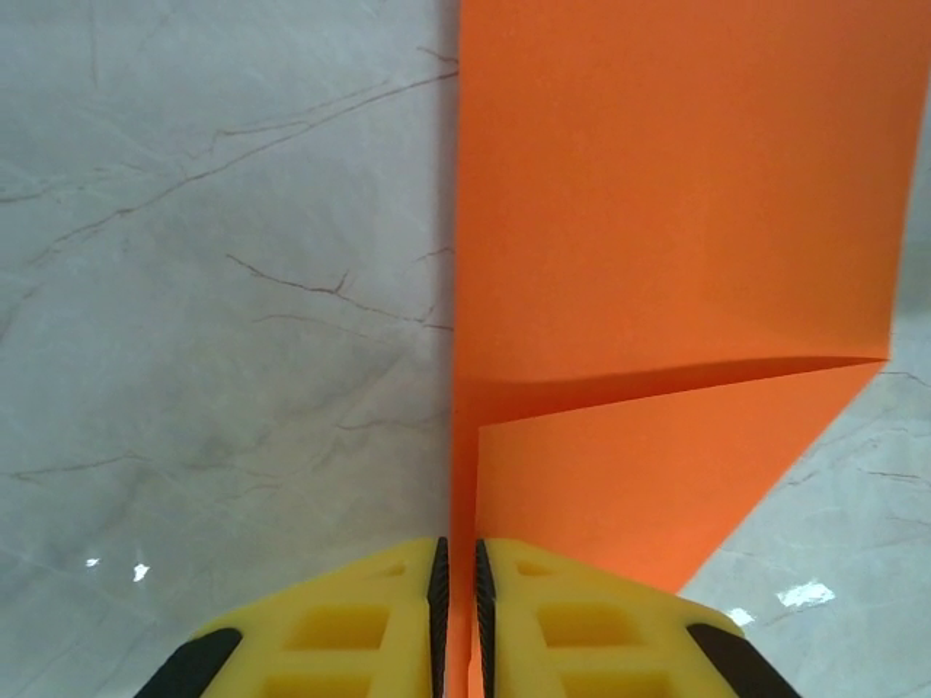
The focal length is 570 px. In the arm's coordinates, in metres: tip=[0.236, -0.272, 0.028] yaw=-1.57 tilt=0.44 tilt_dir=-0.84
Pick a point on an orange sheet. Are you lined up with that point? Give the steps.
Orange sheet: at (684, 170)
Where the gripper would land: (443, 538)
Offset right in the picture ≈ 0.044 m
Offset up in the picture ≈ 0.065 m
Picture right, in the arm's axes = (cos(yaw), sin(yaw)) = (cos(-1.57), sin(-1.57)) = (0.001, -1.000)
Picture up, in the arm's axes = (-sin(yaw), cos(yaw)) = (1.000, 0.001)
Move = offset right × picture right + offset up × picture up = 0.044 × (0.001, -1.000) + 0.065 × (1.000, 0.001) = (0.065, -0.044) m
Target = tip + move = (0.236, -0.272) + (0.065, -0.044) = (0.301, -0.316) m
Distance to move = √(0.065² + (-0.044)²) = 0.078 m
Lined up (within 0.02 m)? 0.078 ≥ 0.02, so no
